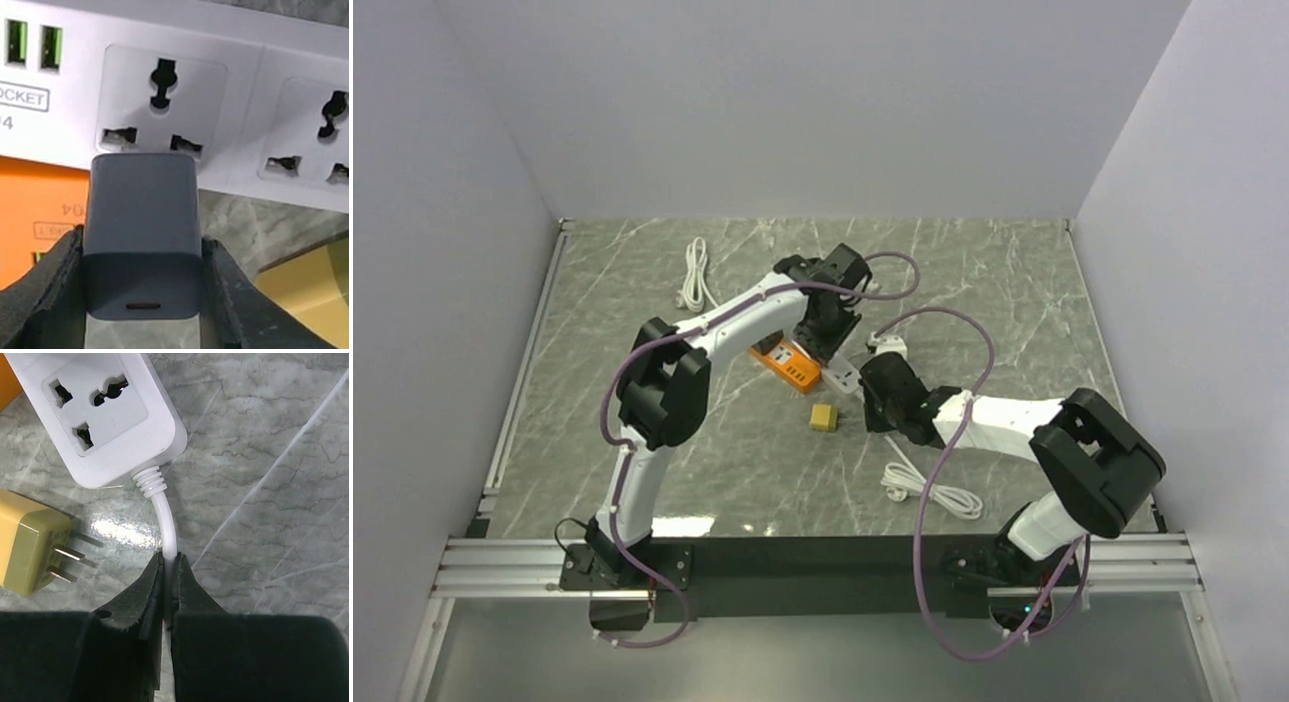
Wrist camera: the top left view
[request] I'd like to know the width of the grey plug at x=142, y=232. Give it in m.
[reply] 0.03 m
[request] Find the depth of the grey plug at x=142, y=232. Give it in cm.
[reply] 14 cm
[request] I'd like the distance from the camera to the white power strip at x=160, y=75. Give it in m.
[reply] 0.16 m
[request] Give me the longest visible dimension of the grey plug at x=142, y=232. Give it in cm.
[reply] 4 cm
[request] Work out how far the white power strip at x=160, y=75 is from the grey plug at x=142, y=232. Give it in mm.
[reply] 49 mm
